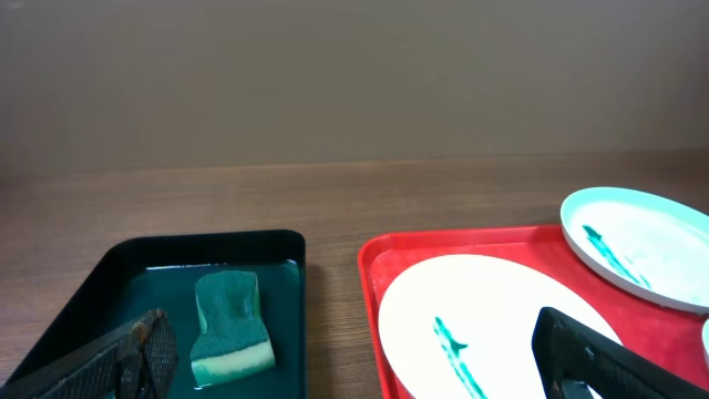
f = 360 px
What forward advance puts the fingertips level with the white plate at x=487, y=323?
16.0 cm

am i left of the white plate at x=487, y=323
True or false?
True

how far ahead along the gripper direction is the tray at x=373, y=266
23.8 cm

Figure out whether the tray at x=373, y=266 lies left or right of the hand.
Right

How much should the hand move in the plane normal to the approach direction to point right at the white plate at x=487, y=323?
Right 11.4 cm / down 15.9 cm

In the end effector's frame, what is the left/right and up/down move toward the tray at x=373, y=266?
Right 1.9 cm / down 15.6 cm

